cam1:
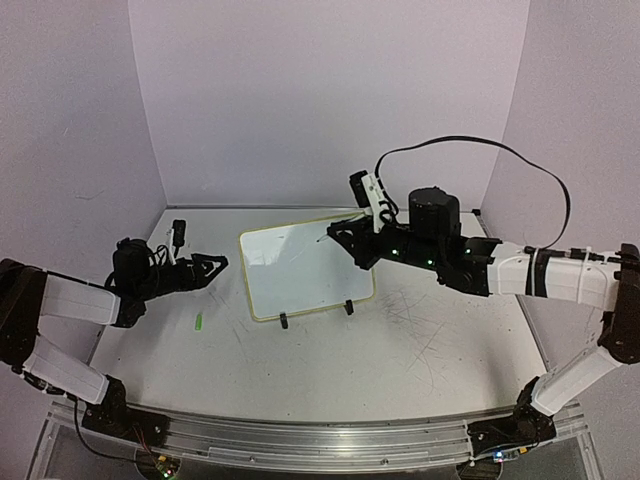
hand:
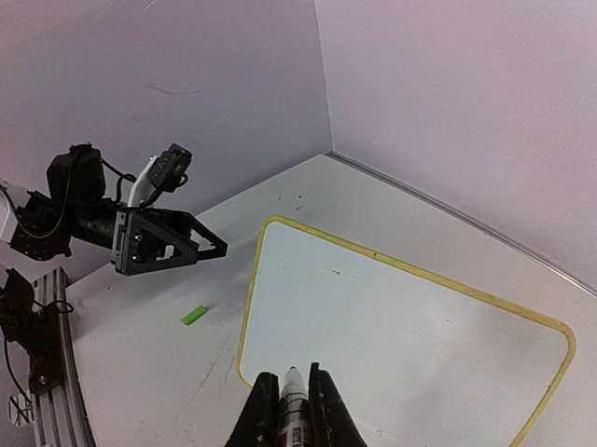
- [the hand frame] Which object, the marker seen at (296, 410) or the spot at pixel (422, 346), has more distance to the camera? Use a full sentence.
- Checking the marker seen at (296, 410) against the spot at pixel (422, 346), the farther from the camera turns out to be the spot at pixel (422, 346).
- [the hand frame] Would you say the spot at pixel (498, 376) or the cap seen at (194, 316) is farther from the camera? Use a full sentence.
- Between the spot at pixel (498, 376) and the cap seen at (194, 316), the more distant from the lens is the cap seen at (194, 316).
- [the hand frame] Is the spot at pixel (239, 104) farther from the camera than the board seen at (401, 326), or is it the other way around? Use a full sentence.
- Of the spot at pixel (239, 104) and the board seen at (401, 326), the one sitting further away is the spot at pixel (239, 104).
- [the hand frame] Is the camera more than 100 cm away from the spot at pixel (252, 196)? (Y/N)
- N.
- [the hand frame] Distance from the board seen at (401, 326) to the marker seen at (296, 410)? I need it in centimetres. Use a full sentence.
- The 3D distance between the marker seen at (296, 410) and the board seen at (401, 326) comes to 18.5 cm.
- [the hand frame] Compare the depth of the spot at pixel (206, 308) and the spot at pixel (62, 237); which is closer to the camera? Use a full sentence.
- Comparing how far the spot at pixel (206, 308) and the spot at pixel (62, 237) are from the camera, the nearer is the spot at pixel (62, 237).
